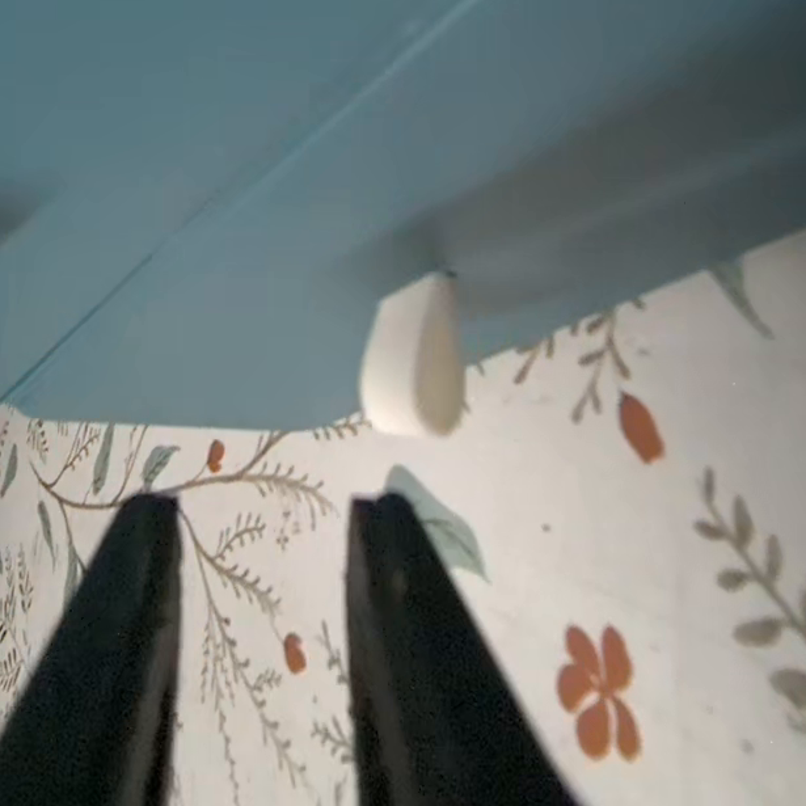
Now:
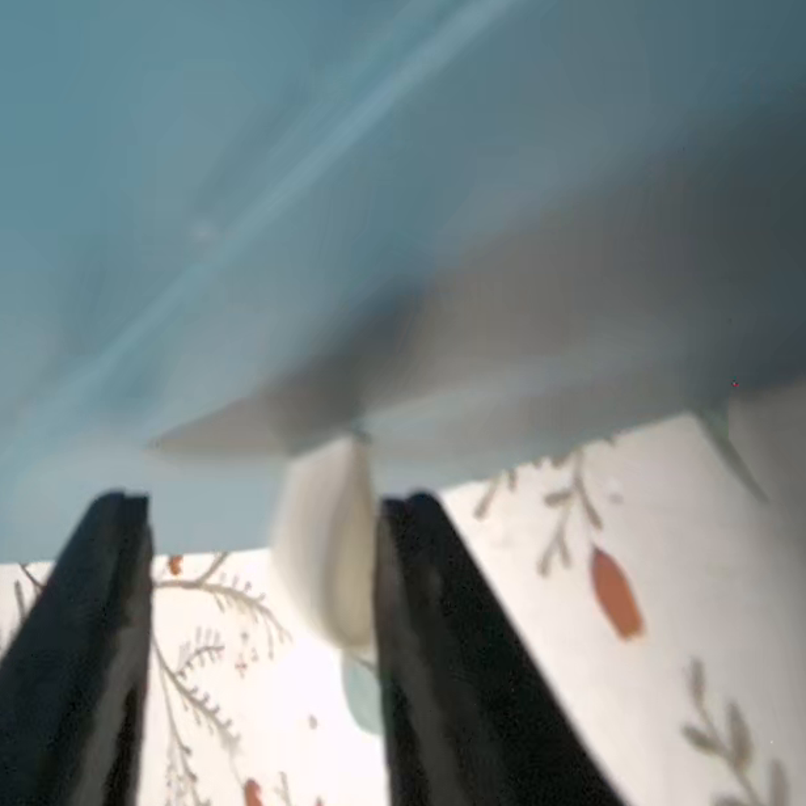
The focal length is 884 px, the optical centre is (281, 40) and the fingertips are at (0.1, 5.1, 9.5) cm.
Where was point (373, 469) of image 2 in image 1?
[456, 304]
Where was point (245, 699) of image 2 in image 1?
[286, 567]
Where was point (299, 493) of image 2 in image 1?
[390, 322]
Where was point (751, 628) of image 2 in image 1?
[756, 436]
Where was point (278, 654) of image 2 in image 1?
[320, 525]
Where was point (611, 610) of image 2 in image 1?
[636, 441]
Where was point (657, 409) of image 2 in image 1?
[684, 268]
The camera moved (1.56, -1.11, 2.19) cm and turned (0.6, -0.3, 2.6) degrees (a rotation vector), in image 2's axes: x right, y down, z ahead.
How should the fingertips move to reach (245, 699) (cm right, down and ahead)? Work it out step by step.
Match in image 1: (286, 567)
Lens distortion: small
Corrected for the turn = (286, 567) rotated by (-0.6, 0.3, -2.6) degrees = (315, 579)
Parallax in y = 579 - 699 = -120 px
Pixels from centre = 579 - 40 = 539 px
Depth = (focal length × move down - pixels from centre × move ahead) / parallax = (884 × (-1.11) - 539 × 2.19) / (-120) = (-981.24 - 1180.41) / (-120) = -2161.65 / (-120) = 18.0 cm
Right of the camera ≈ -0.7 cm
Down from the camera ≈ 12.5 cm
From the fingertips = (right, down, depth) - fingertips = (-0.7, 12.5, 18.0) - (0.1, 5.1, 9.5) = (-0.8, 7.4, 8.5) cm
Is that point where the fingertips would close? no
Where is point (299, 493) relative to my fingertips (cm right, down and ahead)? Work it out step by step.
Match in image 1: (390, 322)
Lens distortion: small
Corrected for the turn = (390, 322) rotated by (-0.6, 0.3, -2.6) degrees = (408, 327)
Parallax in y = 327 - 493 = -166 px
Pixels from centre = 327 - 40 = 287 px
Depth = (focal length × move down - pixels from centre × move ahead) / parallax = (884 × (-1.11) - 287 × 2.19) / (-166) = (-981.24 - 628.53) / (-166) = -1609.77 / (-166) = 9.7 cm
Right of the camera ≈ 0.2 cm
Down from the camera ≈ 4.6 cm
From the fingertips = (right, down, depth) - fingertips = (0.2, 4.6, 9.7) - (0.1, 5.1, 9.5) = (0.1, -0.5, 0.2) cm
Is that point where the fingertips would close? yes
